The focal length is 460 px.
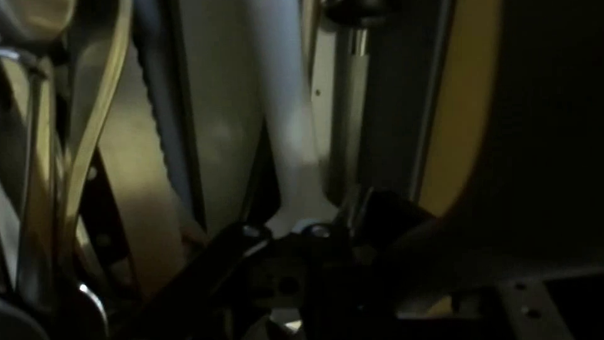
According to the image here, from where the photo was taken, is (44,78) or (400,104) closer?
(44,78)

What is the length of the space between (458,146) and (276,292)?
0.406 ft

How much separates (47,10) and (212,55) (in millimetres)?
80

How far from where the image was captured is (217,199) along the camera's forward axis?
0.814 ft

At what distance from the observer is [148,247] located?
0.753 ft

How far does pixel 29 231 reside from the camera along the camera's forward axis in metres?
0.20

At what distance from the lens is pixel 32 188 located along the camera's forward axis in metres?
0.18

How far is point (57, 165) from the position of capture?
0.594ft

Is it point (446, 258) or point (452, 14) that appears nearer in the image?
point (446, 258)

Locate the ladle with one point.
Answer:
(581, 111)

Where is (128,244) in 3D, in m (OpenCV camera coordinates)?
(-0.086, 0.037, 0.225)

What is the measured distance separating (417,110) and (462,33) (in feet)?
0.13

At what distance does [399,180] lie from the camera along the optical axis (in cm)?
23.2

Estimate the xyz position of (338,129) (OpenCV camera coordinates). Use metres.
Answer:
(0.018, -0.020, 0.233)

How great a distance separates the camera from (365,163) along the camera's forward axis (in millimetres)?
241

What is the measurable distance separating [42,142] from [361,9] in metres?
0.14

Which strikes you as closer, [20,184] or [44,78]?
[44,78]

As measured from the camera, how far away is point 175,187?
219mm
